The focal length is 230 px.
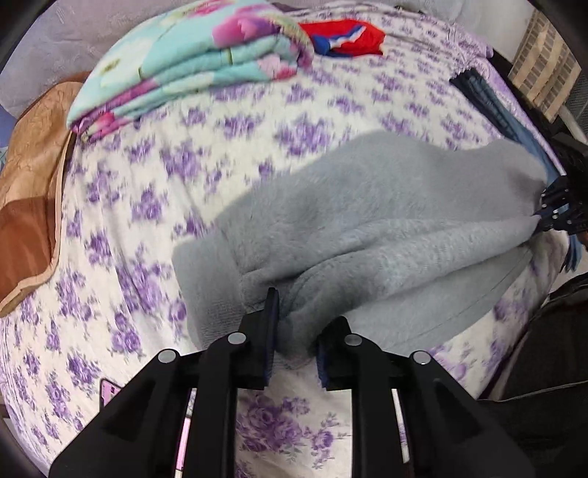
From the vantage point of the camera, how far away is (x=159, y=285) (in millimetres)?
187

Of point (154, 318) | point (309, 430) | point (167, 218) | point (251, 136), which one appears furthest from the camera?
point (251, 136)

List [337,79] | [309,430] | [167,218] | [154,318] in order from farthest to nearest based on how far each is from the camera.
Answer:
[337,79] > [167,218] > [154,318] > [309,430]

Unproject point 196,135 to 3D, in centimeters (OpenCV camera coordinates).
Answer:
(-12.6, -14.0, 25.5)

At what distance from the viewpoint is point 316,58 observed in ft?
1.180

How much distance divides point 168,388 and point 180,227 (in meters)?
0.188

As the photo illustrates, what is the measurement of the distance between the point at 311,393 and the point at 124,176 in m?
0.326

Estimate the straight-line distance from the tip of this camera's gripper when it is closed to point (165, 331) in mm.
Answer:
132

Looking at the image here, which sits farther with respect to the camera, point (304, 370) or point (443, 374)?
point (304, 370)

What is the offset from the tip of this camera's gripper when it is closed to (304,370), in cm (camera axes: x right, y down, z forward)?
(1.1, 7.2, 3.7)

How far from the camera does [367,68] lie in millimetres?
364

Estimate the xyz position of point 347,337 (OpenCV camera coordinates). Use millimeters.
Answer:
(20, 35, 76)

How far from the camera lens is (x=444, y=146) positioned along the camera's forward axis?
279mm

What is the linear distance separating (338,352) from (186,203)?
0.211m

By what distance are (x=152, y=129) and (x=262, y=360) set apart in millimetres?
343

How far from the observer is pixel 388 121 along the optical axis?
0.286 metres

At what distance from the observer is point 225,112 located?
0.274m

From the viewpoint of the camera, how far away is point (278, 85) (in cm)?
30.2

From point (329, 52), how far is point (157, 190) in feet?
1.478

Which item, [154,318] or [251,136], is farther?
[251,136]

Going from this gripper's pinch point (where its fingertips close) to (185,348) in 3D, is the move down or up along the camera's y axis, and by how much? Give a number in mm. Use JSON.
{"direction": "down", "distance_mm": 60}

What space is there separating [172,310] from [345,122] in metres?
0.303

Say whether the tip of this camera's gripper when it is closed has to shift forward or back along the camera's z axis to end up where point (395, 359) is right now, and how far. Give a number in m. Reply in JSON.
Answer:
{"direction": "back", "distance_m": 0.063}

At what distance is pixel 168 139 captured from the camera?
0.251m

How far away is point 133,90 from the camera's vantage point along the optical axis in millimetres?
236

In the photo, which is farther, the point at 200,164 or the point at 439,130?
the point at 439,130

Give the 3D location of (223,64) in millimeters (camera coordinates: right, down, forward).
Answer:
(-108, -282, 265)
